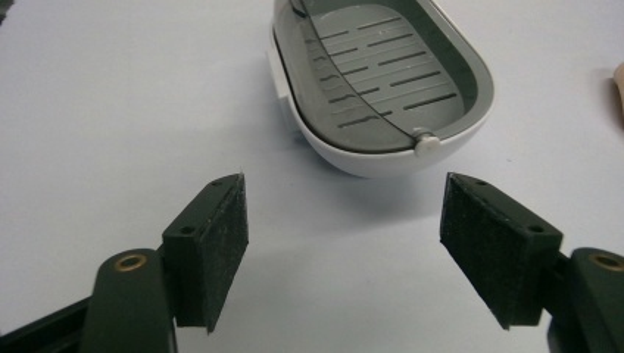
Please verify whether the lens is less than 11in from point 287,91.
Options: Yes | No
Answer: Yes
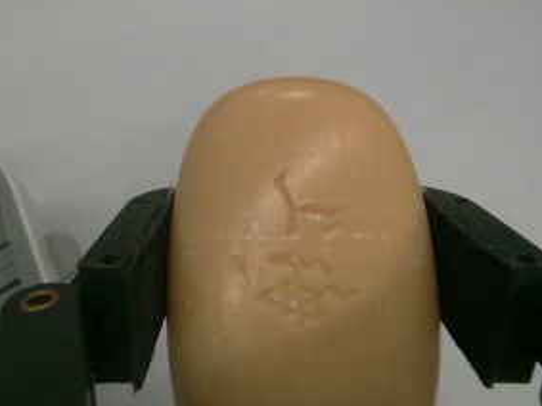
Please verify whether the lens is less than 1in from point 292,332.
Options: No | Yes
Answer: No
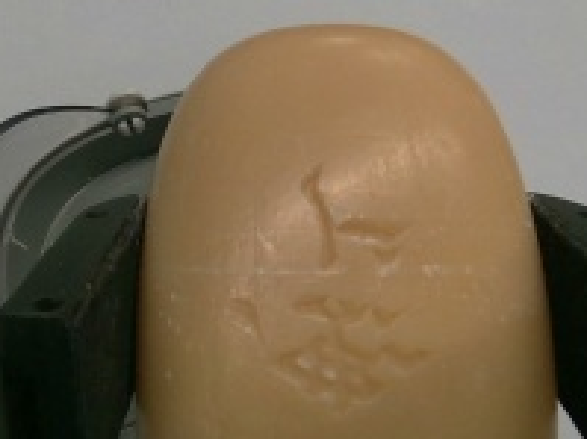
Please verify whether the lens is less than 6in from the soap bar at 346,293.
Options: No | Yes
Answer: Yes
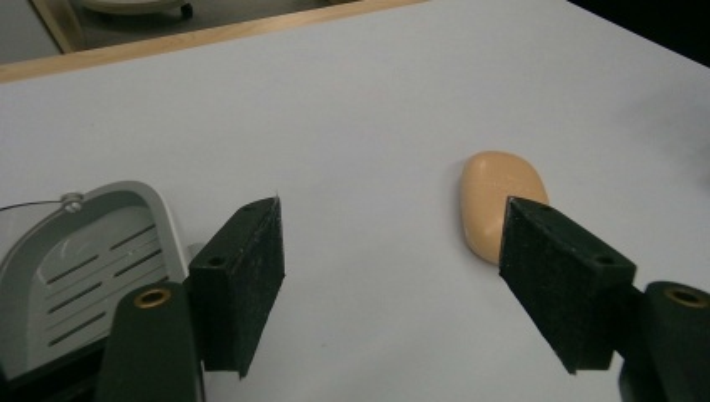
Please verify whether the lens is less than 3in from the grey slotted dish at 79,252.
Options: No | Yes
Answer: No
